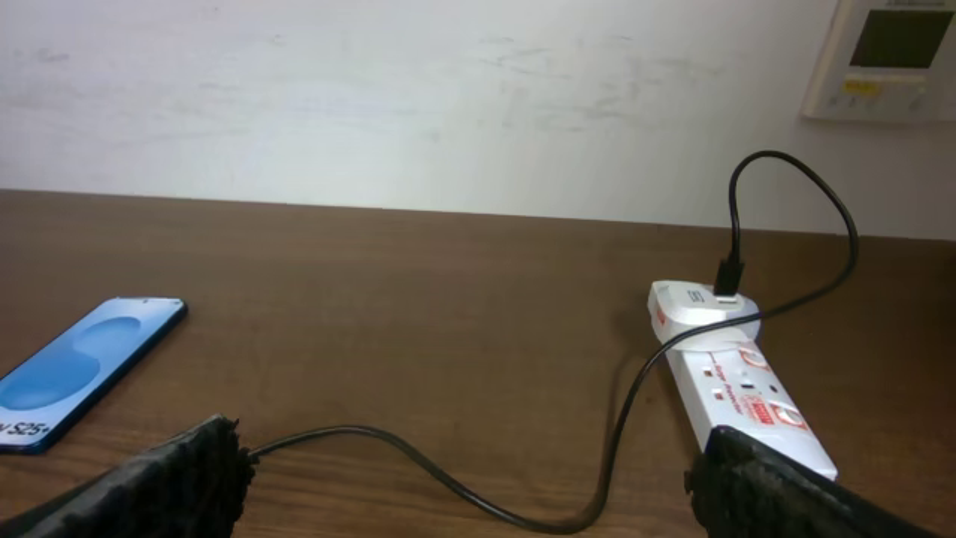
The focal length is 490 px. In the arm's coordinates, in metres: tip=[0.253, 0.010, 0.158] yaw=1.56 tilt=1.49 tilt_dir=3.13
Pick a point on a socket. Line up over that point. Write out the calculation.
Socket: pixel (741, 380)
Spot straight below the gripper: below the picture
Offset right in the picture: about 0.182 m
Offset up in the picture: about 0.184 m
Picture right, in the arm's axes = (cos(yaw), sin(yaw)) = (cos(1.56), sin(1.56)) = (0.011, 1.000)
Picture up, in the arm's axes = (-sin(yaw), cos(yaw)) = (-1.000, 0.011)
Move = offset right * picture right + offset up * picture up = 0.182 * (0.011, 1.000) + 0.184 * (-1.000, 0.011) = (-0.182, 0.184) m
New position = tip + move = (0.253, 0.010) + (-0.182, 0.184) = (0.071, 0.194) m
Length of the move = sqrt((-0.182)^2 + 0.184^2) = 0.259 m
Lined up before moving (within 0.02 m)? 0.259 >= 0.02, so no
